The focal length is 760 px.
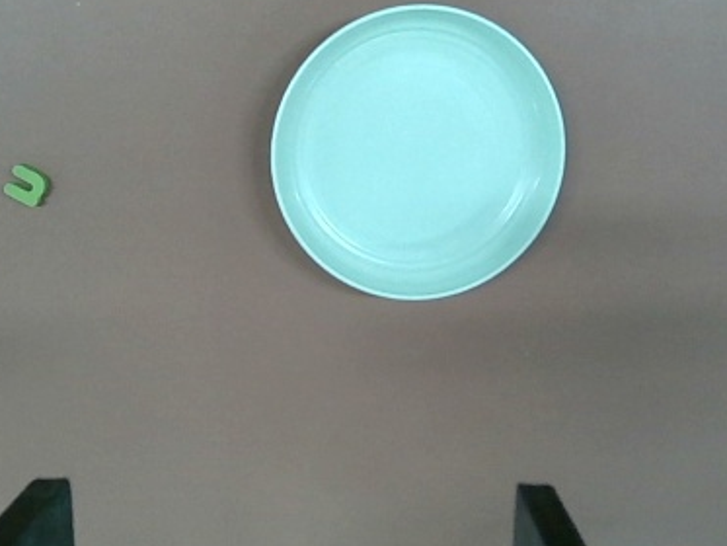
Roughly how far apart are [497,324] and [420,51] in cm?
20.8

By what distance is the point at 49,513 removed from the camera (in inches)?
5.43

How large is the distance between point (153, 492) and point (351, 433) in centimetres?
15.9

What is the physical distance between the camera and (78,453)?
0.572 metres

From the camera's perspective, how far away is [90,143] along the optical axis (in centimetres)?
50.5

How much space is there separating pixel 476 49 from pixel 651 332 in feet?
0.835

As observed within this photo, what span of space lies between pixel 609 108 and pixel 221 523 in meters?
0.427

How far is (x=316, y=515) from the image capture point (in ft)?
1.975

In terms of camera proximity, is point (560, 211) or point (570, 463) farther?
point (570, 463)

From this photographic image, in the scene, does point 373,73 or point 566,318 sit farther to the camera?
point 566,318

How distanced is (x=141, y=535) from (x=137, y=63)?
0.360 metres

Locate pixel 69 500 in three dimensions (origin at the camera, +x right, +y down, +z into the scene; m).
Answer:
(-0.063, 0.048, 0.162)

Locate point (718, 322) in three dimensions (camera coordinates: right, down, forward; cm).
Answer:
(27.1, 3.7, 58.1)

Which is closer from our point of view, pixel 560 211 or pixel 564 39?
pixel 564 39

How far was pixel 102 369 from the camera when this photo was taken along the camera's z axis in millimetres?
553

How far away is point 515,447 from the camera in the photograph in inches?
23.53

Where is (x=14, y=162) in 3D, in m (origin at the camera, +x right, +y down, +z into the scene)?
(-0.238, -0.075, 0.505)

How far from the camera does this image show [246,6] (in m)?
0.488

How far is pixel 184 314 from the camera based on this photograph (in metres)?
0.546

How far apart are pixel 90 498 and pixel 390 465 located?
23.2 centimetres

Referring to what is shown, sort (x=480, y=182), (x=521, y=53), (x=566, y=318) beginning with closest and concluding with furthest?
(x=521, y=53) < (x=480, y=182) < (x=566, y=318)

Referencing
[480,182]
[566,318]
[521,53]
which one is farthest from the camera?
[566,318]

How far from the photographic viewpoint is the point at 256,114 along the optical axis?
509 mm
